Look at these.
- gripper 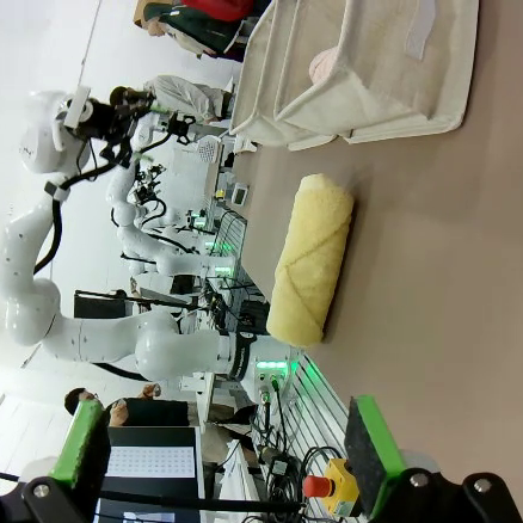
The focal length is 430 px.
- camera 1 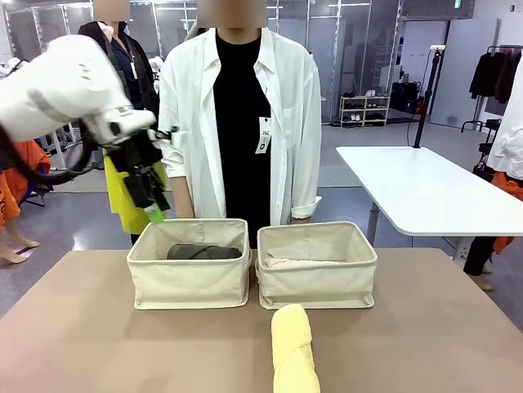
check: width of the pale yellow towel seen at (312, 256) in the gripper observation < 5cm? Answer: nope
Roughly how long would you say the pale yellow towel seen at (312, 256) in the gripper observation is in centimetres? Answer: 22.8
